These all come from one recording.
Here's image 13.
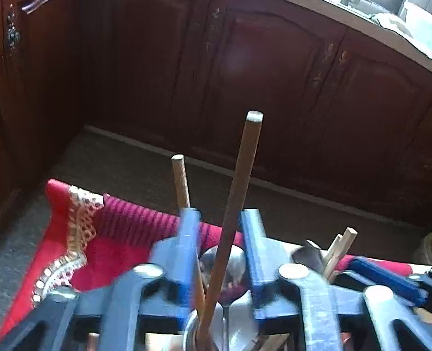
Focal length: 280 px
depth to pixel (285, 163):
107.9 centimeters.
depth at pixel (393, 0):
103.7 centimeters.
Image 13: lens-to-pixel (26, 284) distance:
27.0 centimeters.
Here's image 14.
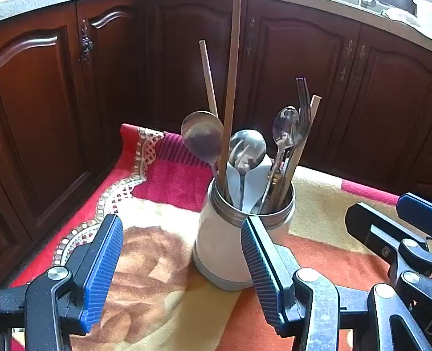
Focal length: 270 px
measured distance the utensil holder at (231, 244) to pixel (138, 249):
14.0 centimeters.
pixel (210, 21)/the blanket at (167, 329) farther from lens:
Pixel (210, 21).
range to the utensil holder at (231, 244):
26.2 centimeters.
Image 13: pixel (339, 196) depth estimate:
113.8 centimeters.
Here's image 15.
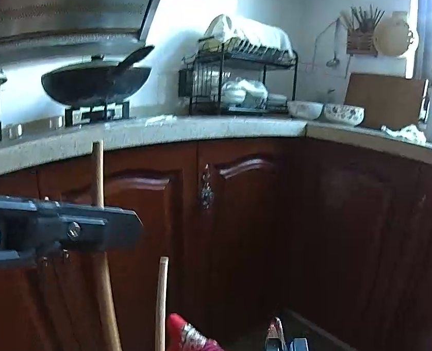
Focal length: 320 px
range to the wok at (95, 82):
78.1 centimeters.
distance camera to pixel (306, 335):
105.2 centimeters.
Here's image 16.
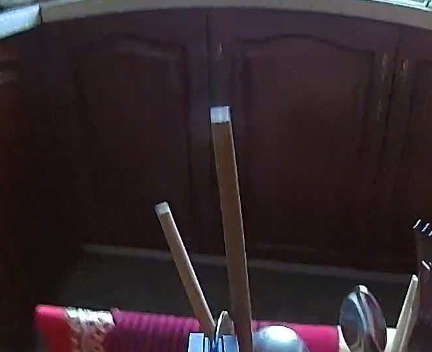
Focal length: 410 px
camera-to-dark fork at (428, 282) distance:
13.5 centimeters.
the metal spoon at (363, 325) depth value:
18.1 centimeters.
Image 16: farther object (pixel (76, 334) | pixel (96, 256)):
Pixel (96, 256).
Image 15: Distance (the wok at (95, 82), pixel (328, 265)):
91.0 centimeters.
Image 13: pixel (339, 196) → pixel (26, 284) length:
115.2 centimeters.
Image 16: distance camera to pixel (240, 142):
97.2 centimeters.
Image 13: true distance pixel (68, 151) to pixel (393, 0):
169.7 centimeters.
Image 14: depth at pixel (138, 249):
33.8 centimeters.
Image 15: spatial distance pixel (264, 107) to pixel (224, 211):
62.1 centimeters.
